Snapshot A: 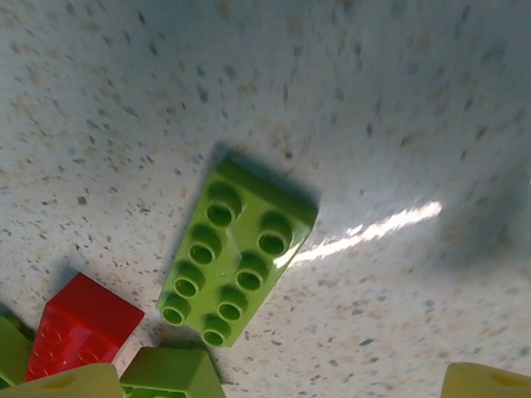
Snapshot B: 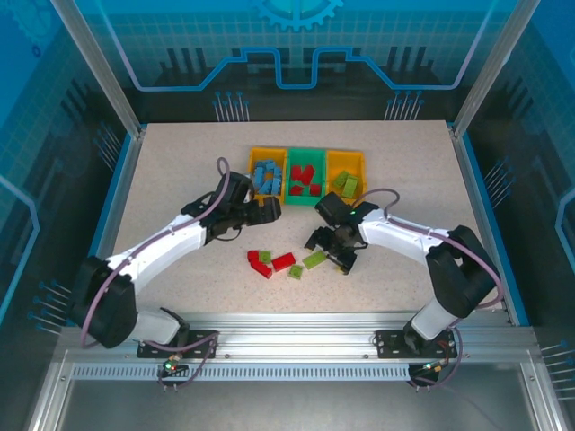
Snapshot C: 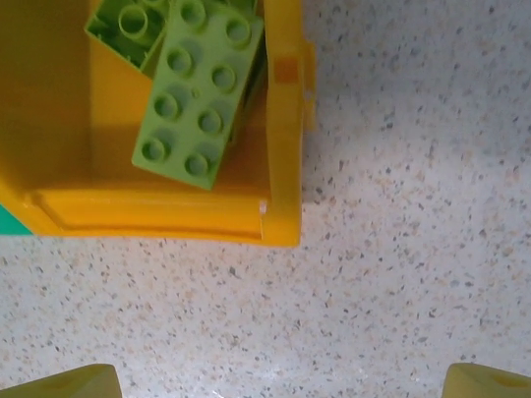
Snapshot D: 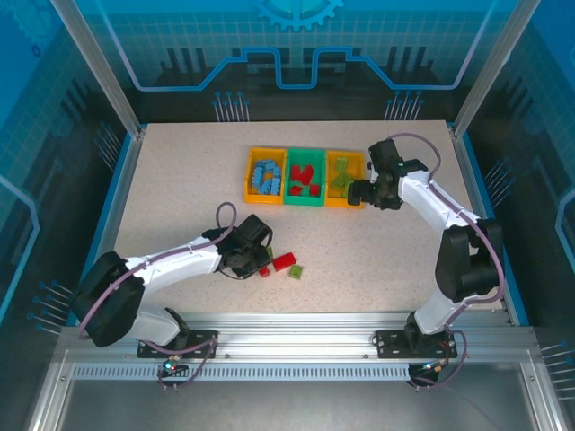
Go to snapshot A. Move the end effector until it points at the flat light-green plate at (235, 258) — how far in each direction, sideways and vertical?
Left by 13 mm; up by 15 mm
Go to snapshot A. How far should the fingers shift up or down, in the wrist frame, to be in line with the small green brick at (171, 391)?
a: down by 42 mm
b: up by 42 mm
a
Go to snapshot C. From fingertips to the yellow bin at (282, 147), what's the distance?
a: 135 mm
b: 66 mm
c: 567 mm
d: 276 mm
b
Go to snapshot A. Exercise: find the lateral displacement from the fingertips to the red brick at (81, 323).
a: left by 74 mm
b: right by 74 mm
a
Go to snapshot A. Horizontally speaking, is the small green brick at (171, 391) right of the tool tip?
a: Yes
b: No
b
